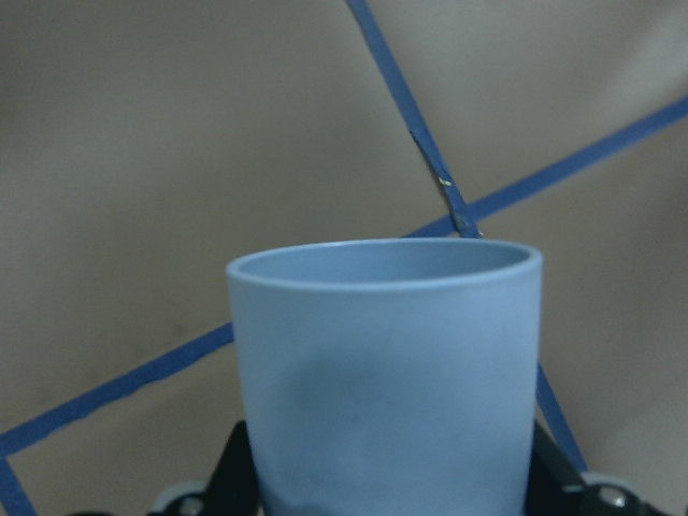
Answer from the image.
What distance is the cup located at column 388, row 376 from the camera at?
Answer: Its depth is about 12.1 centimetres.
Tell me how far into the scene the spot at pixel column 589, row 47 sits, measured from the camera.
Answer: That's 29.1 centimetres.
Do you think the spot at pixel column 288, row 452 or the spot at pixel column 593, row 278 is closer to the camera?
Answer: The spot at pixel column 288, row 452 is nearer.
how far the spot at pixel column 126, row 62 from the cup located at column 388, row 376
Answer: approx 19.8 centimetres
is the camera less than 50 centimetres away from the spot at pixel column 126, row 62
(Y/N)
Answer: Y.
